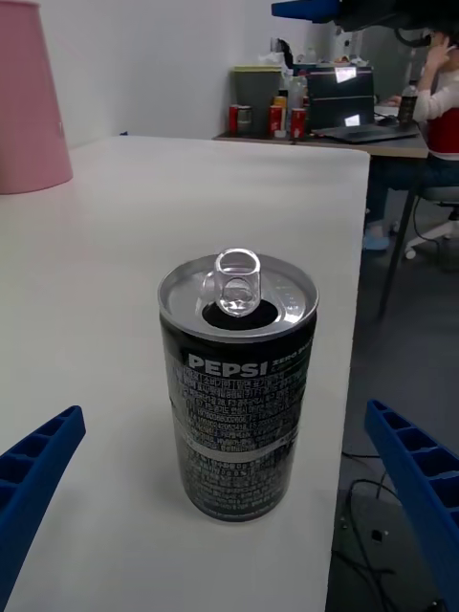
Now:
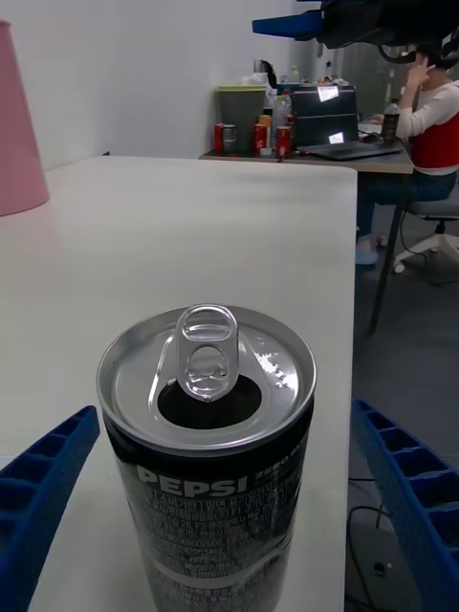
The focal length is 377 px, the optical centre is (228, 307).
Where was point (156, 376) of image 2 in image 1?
[199, 298]
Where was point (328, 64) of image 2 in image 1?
[346, 43]
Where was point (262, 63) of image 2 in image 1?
[279, 42]
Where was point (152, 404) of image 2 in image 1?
[198, 315]
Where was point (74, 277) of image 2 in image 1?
[102, 248]
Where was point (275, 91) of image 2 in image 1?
[291, 71]
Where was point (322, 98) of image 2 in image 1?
[339, 79]
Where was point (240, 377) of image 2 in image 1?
[262, 301]
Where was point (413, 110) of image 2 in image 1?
[432, 92]
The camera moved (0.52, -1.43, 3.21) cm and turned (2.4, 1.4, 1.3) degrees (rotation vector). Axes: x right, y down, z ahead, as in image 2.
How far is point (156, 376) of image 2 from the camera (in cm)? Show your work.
In image 1: (199, 298)
Lens distortion: small
With the camera's turn undone = (199, 298) rotated by (-2.4, -1.4, -1.3) degrees = (190, 315)
Parallax in y = 315 − 376 = -61 px
Pixels from centre = 315 − 307 = 8 px
Depth = (focal length × move down − pixels from centre × move ahead) / parallax = (377 × (-1.43) − 8 × 3.21) / (-61) = (-539.11 − 25.68) / (-61) = -564.79 / (-61) = 9.3 cm
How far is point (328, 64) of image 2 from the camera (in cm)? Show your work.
In image 1: (346, 43)
Lens distortion: small
With the camera's turn undone = (346, 43) rotated by (-2.4, -1.4, -1.3) degrees = (327, 65)
Parallax in x = 327 − 328 = -1 px, too small to triangulate
Estimated depth ≈ 336.4 cm
